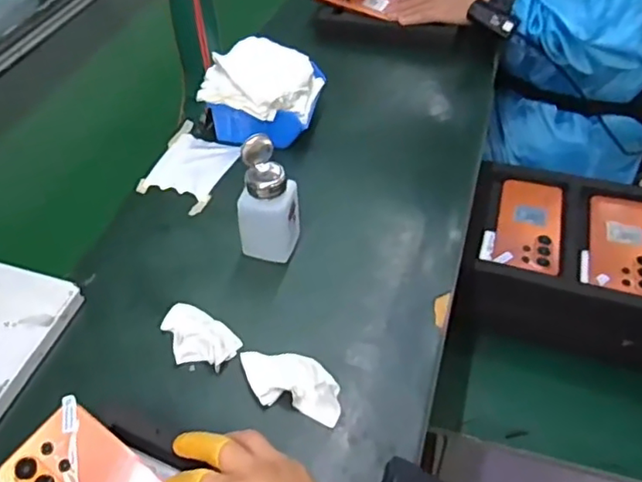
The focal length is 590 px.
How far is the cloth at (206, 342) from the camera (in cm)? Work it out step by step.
Edges: (164, 317), (232, 358)
Physical size ≈ 7.5 cm
Size in the image = √((232 - 164)² + (358 - 317)²) = 79 px
Distance = focal length · physical size / size in the image = 590 · 7.5 / 79 = 56.0 cm
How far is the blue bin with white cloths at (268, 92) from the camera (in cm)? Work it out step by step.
Edges: (197, 92), (321, 92)
Physical size ≈ 16.1 cm
Size in the image = 321 - 197 = 124 px
Distance = focal length · physical size / size in the image = 590 · 16.1 / 124 = 76.6 cm
